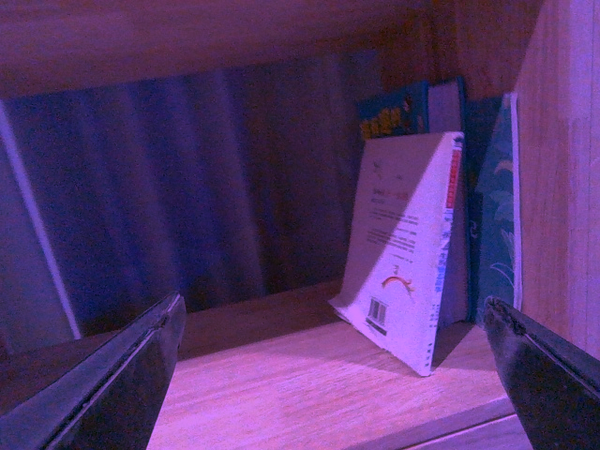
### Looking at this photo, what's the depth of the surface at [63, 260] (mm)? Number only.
551

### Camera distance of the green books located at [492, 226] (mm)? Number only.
329

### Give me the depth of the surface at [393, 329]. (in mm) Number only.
354

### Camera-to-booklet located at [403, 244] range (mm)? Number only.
343

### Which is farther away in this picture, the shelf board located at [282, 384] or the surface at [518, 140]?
shelf board located at [282, 384]

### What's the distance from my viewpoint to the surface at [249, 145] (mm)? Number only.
580

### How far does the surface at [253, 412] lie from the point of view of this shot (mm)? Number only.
319

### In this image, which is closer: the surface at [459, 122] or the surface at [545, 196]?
surface at [545, 196]

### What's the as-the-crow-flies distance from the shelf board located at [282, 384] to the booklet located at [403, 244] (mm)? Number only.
171

